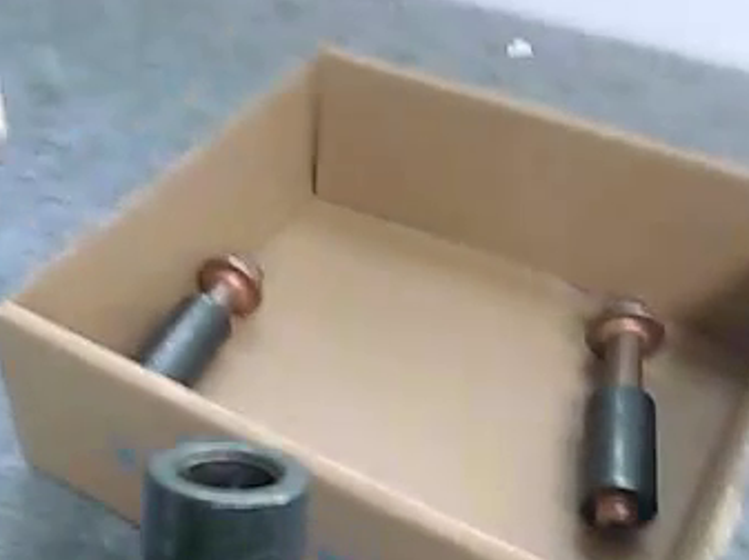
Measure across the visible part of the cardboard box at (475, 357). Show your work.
True size: about 16.2 cm
Edges: (155, 182), (738, 501)
Apparent size = sqrt((738 - 155)^2 + (501 - 182)^2) = 665 px
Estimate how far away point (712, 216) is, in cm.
27.5
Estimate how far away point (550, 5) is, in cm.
43.8
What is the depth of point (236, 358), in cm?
29.0
